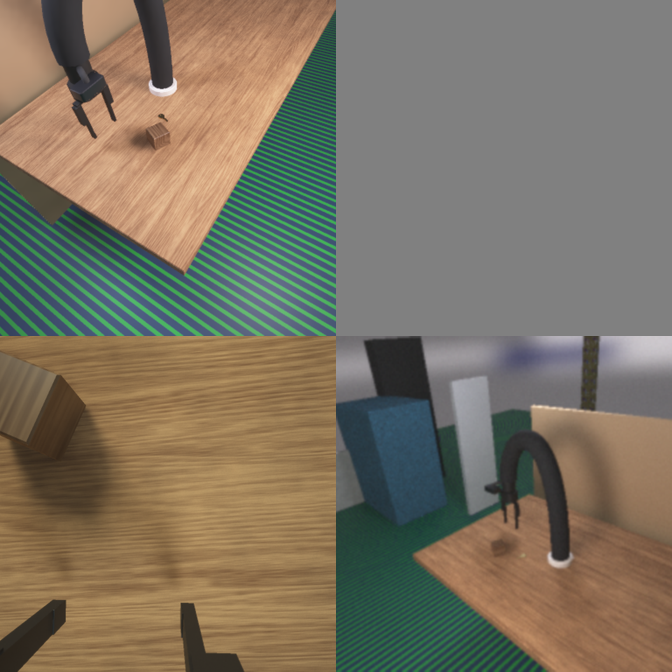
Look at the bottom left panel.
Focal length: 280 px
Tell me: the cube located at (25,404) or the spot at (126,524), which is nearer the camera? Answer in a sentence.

The cube located at (25,404) is the nearer one.

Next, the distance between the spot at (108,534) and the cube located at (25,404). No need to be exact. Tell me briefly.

Estimated: 4 inches.

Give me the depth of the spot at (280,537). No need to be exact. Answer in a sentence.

It's roughly 8 inches from the lens.

